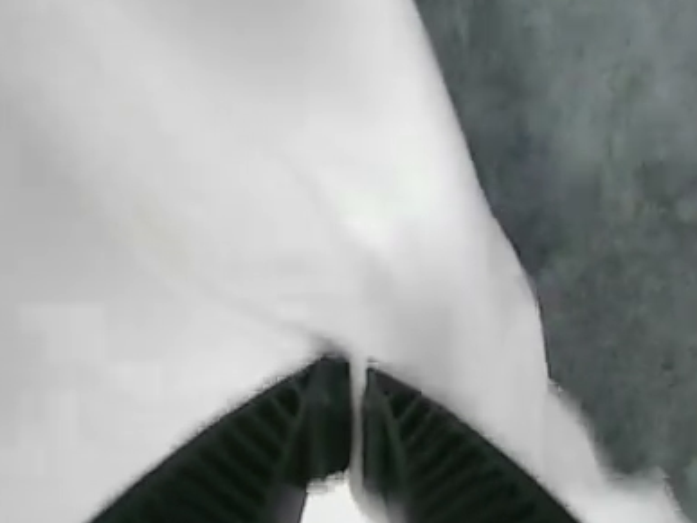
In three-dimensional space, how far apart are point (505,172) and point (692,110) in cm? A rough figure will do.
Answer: Approx. 4 cm
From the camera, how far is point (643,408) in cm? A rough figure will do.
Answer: Approx. 18 cm
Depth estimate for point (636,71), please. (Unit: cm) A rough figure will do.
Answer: Approx. 14 cm
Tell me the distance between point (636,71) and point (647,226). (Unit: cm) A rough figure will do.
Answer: Approx. 3 cm
